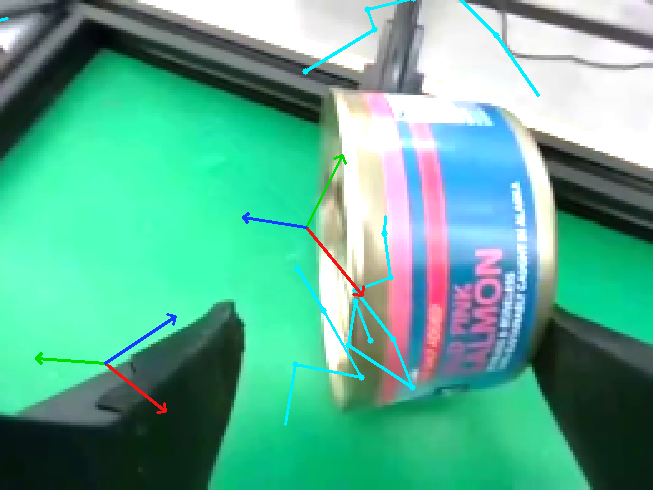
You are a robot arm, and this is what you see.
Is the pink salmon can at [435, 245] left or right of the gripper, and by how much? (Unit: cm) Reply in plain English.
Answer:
Just about 0.7 centimetres right.
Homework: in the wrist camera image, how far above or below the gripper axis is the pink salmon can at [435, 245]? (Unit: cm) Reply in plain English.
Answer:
I'd say 2.8 centimetres up.
